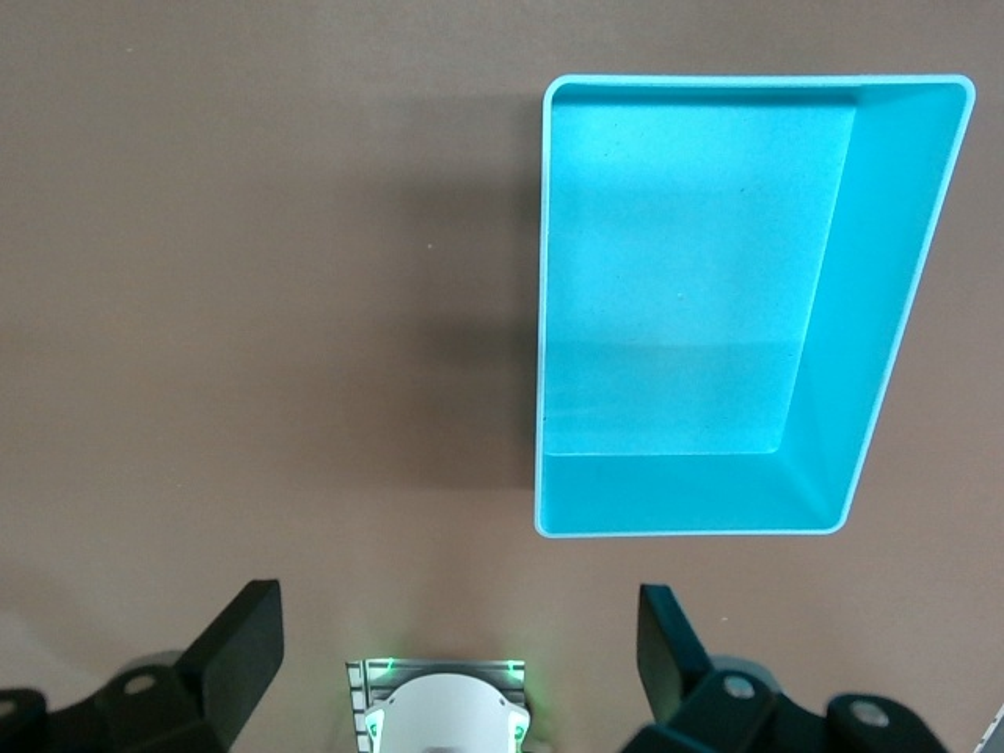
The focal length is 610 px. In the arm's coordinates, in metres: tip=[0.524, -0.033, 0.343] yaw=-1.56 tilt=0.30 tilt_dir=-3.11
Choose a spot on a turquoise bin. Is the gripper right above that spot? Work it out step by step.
Turquoise bin: pixel (738, 223)
Going straight down, the gripper lands at: (483, 277)
Gap right in the picture ~ 0.195 m
Gap up in the picture ~ 0.041 m
Picture right, in the arm's axes = (cos(yaw), sin(yaw)) = (cos(-1.56), sin(-1.56)) = (0.011, -1.000)
Picture up, in the arm's axes = (-sin(yaw), cos(yaw)) = (1.000, 0.011)
Move = gap right * picture right + gap up * picture up = 0.195 * (0.011, -1.000) + 0.041 * (1.000, 0.011) = (0.043, -0.195) m
Goal = tip + move = (0.524, -0.033) + (0.043, -0.195) = (0.567, -0.228) m
Length of the move = sqrt(0.043**2 + (-0.195)**2) = 0.200 m
Lined up (within 0.02 m)? 0.200 >= 0.02, so no
